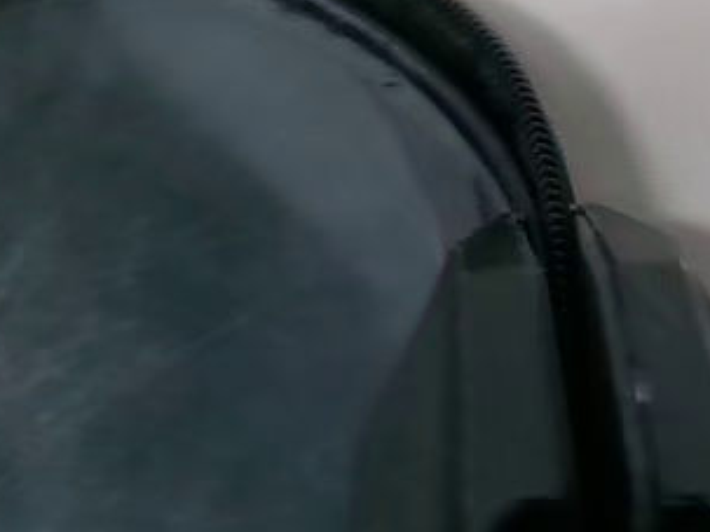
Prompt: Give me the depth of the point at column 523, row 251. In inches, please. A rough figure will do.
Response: 3

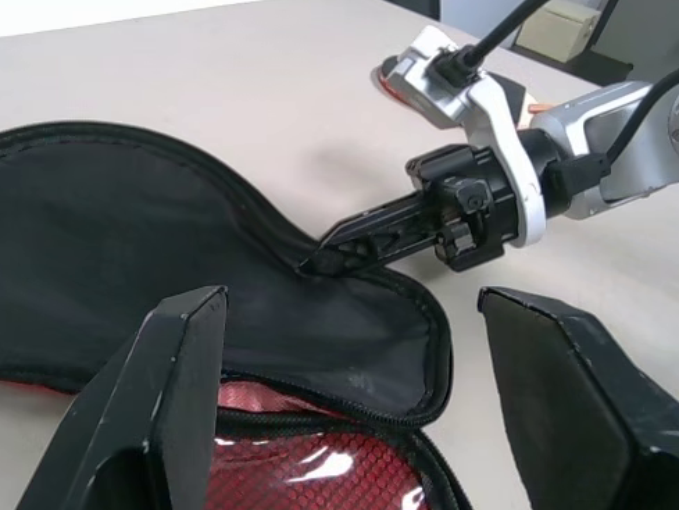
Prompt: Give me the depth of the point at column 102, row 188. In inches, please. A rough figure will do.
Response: 11

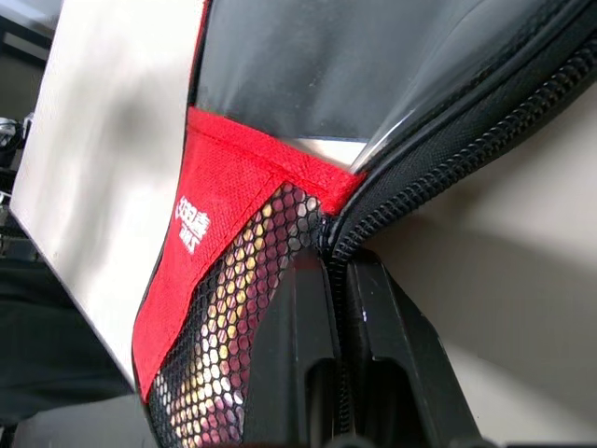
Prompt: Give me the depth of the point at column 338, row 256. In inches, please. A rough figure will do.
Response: 3

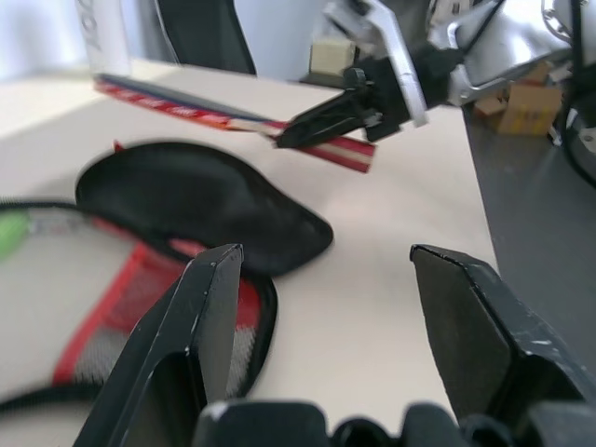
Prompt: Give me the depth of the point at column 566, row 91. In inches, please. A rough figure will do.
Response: 10

